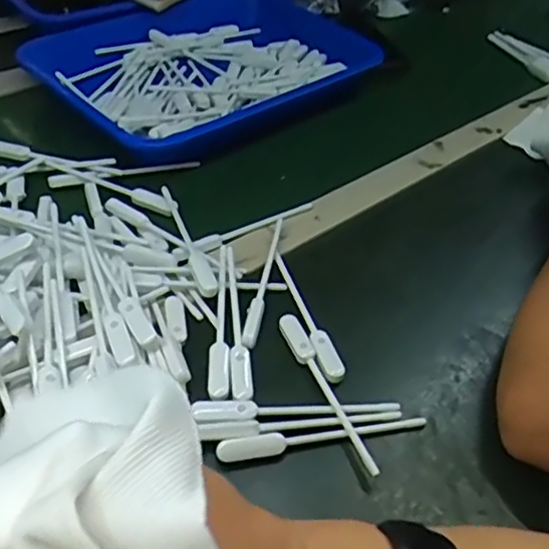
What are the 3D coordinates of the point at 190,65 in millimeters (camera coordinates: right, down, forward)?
(-103, -256, 783)

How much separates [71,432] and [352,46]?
2.282ft

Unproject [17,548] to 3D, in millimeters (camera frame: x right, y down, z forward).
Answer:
(-87, 93, 213)

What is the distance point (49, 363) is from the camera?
16.42 inches

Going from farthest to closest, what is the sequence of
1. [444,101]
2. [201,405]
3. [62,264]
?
1. [444,101]
2. [62,264]
3. [201,405]

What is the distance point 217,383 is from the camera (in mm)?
436

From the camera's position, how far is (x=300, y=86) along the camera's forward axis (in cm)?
74.5

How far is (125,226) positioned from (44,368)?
172 mm

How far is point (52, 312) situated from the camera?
1.466 feet

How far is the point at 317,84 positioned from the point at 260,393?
0.445 meters

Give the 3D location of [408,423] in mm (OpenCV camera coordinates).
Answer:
(92, 102, 427)

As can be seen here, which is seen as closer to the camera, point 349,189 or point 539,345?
point 539,345

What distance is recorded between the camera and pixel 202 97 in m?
0.700

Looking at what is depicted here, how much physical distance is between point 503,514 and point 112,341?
277mm

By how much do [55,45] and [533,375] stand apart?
655mm

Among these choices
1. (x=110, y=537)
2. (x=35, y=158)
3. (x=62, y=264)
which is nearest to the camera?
(x=110, y=537)

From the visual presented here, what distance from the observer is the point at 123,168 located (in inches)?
24.43

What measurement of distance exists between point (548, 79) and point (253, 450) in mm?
705

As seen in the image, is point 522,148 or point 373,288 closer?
point 373,288

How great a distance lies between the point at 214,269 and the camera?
1.672 feet

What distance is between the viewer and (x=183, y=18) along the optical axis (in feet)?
2.766

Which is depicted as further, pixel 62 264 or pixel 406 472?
pixel 62 264

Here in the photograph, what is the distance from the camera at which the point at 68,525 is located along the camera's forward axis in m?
0.203
